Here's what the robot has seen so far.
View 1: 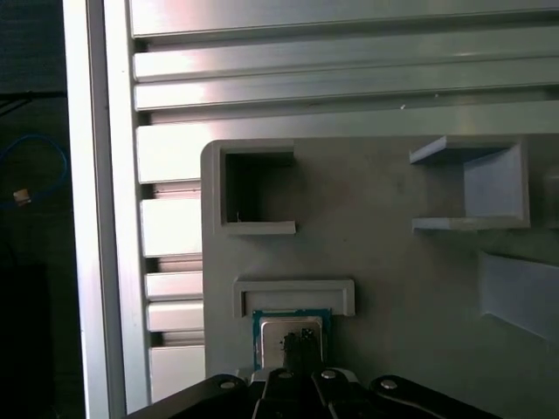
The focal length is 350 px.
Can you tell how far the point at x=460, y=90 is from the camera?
About 18.4 centimetres

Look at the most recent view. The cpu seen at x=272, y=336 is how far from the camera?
About 16.2 centimetres

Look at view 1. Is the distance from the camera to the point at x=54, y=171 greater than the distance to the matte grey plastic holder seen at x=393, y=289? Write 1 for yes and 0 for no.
1

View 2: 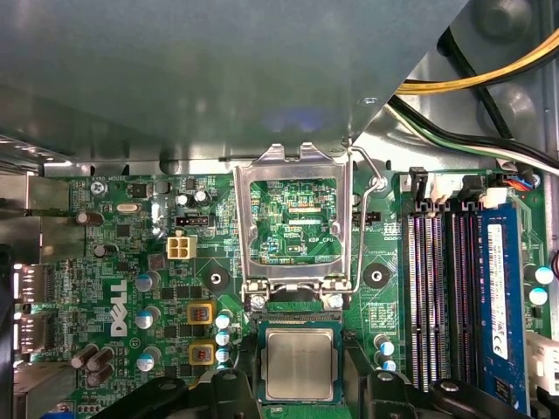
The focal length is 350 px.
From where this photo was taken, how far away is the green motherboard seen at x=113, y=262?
About 16.4 centimetres

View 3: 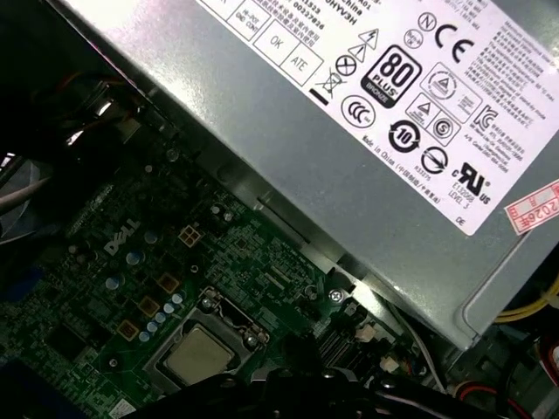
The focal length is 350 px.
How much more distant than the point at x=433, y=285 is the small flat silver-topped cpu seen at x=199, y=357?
About 13.4 centimetres

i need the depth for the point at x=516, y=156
About 7.5 centimetres

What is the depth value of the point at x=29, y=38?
About 12.0 centimetres

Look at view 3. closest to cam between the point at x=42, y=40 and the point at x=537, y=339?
The point at x=42, y=40

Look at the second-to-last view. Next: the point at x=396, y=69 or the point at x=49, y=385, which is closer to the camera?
The point at x=396, y=69

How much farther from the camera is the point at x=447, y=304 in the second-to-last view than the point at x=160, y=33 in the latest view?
8.7 centimetres

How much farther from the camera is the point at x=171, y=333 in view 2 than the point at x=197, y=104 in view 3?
8.9 centimetres

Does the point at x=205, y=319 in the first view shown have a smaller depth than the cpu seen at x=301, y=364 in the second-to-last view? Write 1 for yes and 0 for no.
0

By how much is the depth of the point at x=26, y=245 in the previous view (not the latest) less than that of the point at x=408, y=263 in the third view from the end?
4.2 centimetres

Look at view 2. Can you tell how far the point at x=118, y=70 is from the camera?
About 7.7 centimetres

